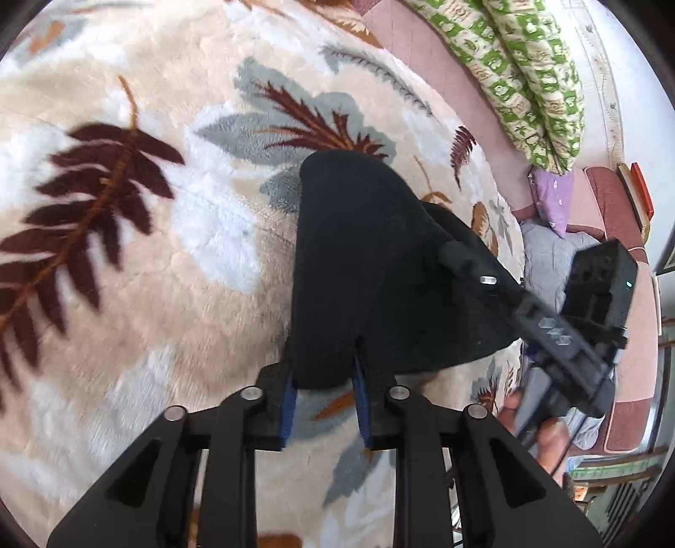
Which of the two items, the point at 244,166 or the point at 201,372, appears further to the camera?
the point at 244,166

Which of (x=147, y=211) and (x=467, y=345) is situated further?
(x=467, y=345)

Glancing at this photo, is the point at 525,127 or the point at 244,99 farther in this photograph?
the point at 525,127

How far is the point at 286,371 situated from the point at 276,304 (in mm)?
35

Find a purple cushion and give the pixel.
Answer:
(553, 197)

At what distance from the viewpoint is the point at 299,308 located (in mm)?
114

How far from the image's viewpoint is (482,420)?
0.059 meters

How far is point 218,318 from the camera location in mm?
99

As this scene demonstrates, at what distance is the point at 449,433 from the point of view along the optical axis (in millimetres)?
63

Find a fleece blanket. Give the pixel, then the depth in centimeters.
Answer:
(168,252), 8.9 centimeters

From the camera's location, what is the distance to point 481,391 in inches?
11.13

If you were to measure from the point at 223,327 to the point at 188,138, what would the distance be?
0.089m

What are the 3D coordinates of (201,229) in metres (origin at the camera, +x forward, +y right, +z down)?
(0.099, -0.051, -0.019)

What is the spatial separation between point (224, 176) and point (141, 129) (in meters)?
0.048

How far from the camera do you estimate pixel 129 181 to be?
0.255 feet

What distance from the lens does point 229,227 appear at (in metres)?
0.107

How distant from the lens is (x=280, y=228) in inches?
4.90

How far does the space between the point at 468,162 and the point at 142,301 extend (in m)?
0.487

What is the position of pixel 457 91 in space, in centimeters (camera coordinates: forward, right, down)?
(33.2, 24.0, -33.3)
